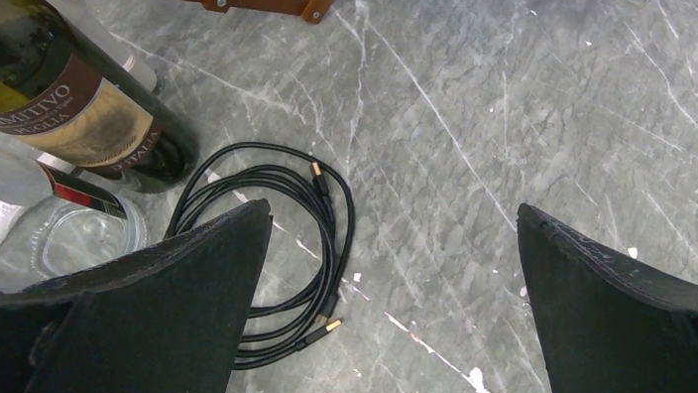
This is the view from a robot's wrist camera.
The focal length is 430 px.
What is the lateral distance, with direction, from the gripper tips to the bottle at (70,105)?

left 0.195 meters

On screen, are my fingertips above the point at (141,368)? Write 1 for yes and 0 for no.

1

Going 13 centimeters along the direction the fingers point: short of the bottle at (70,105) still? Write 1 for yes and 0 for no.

0

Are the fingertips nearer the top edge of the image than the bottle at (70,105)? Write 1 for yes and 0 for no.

0

